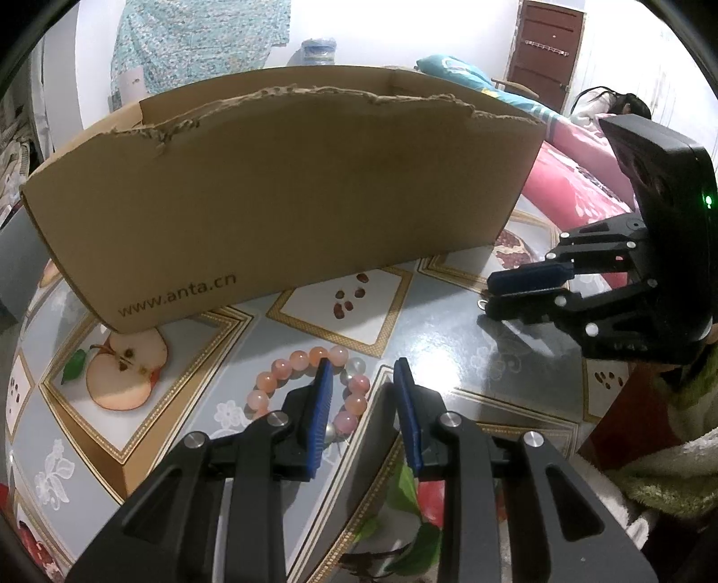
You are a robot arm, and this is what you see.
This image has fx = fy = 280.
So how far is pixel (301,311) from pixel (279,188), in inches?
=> That's roughly 3 inches.
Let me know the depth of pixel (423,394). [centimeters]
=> Somewhere near 9 centimeters.
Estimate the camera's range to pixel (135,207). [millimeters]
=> The camera is 79 millimeters from pixel (135,207).
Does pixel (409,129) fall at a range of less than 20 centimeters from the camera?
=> yes
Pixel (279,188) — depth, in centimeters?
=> It's 11 centimeters away.
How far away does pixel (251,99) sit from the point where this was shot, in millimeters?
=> I'd estimate 71 millimeters.
